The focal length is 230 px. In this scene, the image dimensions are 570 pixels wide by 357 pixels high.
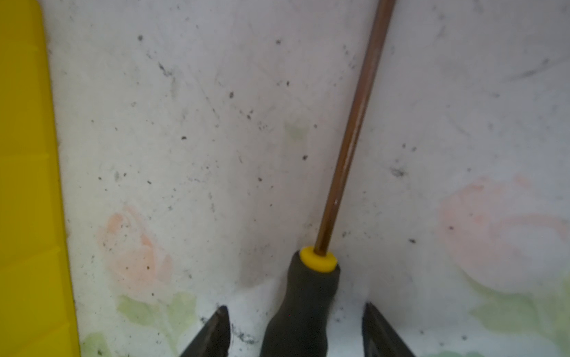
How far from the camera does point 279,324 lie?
87 millimetres

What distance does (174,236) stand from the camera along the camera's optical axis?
113 millimetres

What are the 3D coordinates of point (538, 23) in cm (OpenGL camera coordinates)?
(7.2, 4.1, -6.2)

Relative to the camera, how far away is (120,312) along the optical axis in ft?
0.45

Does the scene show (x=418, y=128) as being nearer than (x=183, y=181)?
Yes

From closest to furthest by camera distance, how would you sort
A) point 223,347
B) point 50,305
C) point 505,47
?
point 505,47
point 223,347
point 50,305

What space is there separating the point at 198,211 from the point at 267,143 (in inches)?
1.74

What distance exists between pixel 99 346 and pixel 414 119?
0.21 metres

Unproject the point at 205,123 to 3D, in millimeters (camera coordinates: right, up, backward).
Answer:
(-32, 21, -96)

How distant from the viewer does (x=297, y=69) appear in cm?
8.2

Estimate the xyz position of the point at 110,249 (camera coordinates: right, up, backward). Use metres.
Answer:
(-0.092, -0.035, -0.127)

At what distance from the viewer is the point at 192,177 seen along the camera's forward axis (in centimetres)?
10.3

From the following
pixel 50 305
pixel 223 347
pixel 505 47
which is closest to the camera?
pixel 505 47

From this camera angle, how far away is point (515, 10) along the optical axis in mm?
63

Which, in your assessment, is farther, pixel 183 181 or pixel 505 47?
pixel 183 181

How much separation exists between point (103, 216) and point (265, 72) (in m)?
0.11

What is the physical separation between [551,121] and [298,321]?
0.10 meters

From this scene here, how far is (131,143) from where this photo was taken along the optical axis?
0.11 metres

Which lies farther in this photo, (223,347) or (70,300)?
(70,300)

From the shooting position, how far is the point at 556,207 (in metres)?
0.07

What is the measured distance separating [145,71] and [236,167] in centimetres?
5.2

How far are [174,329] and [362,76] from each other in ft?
0.48

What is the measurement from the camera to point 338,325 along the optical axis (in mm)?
100
